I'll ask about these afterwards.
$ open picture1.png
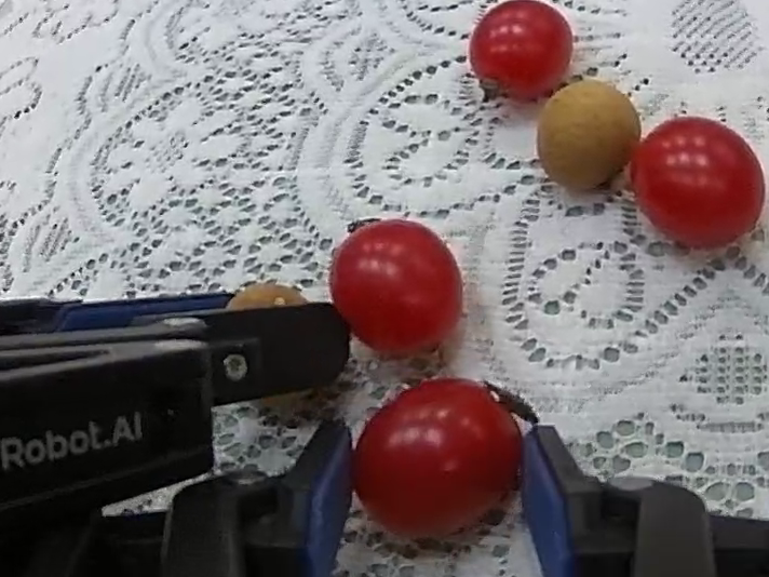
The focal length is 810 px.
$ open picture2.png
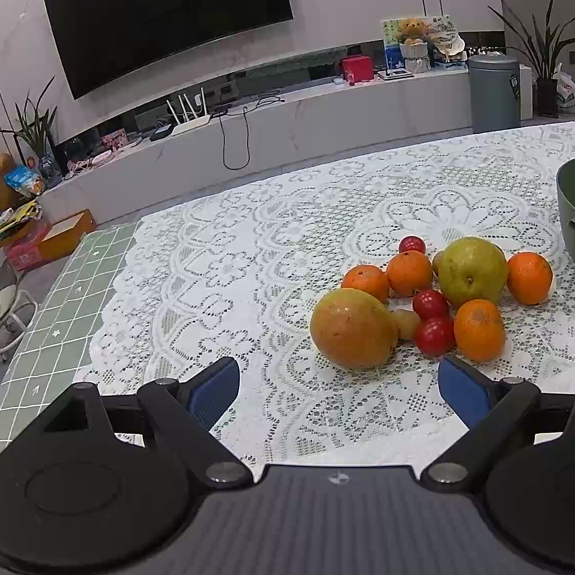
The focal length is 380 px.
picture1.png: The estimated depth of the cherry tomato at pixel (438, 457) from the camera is 131 millimeters.
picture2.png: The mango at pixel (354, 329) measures 68 millimeters across.
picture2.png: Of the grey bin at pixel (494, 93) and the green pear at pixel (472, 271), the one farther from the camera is the grey bin.
